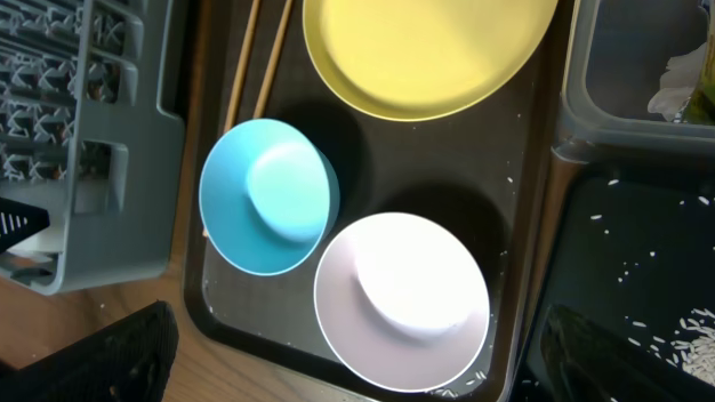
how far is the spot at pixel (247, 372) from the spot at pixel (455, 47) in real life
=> about 33.8 cm
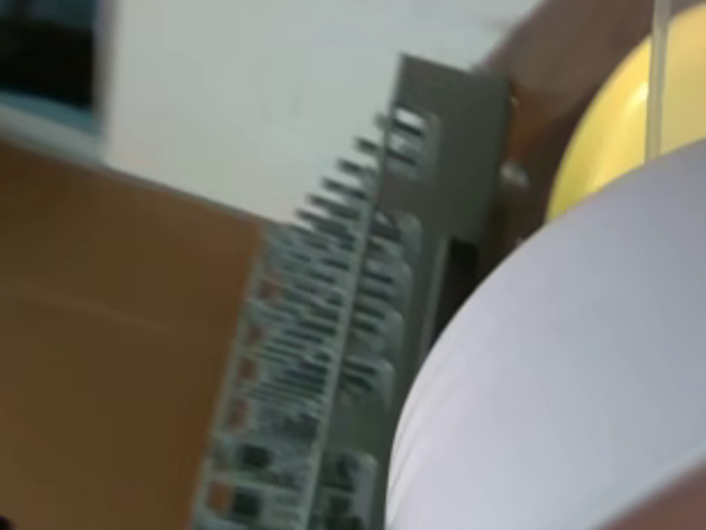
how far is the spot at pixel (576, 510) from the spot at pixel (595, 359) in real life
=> about 1.5 cm
